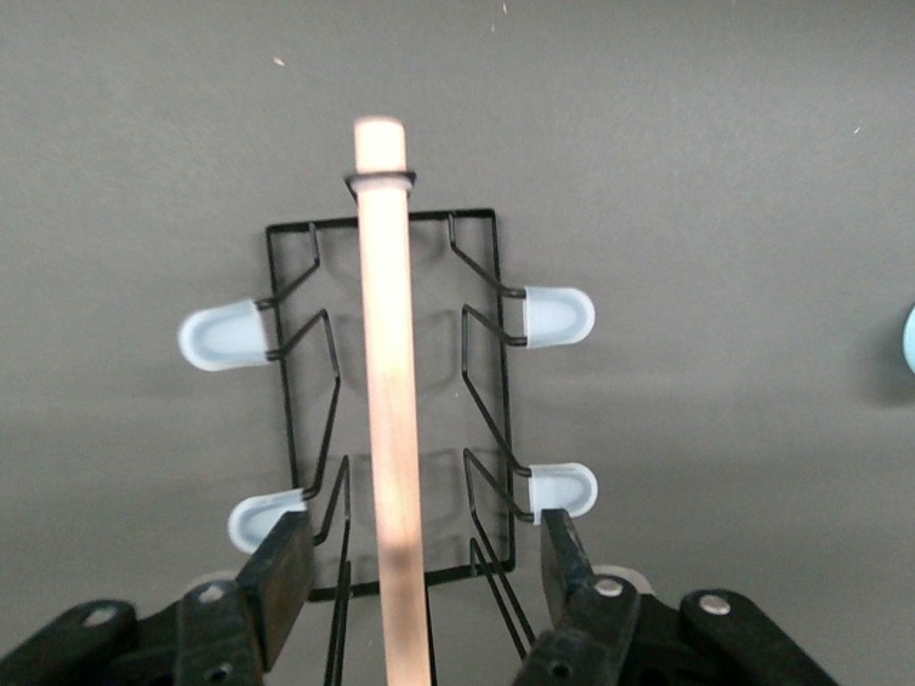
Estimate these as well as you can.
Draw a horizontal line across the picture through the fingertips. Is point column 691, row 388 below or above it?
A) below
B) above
B
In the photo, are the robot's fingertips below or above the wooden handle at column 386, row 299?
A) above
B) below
B
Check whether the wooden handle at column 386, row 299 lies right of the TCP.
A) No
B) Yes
A
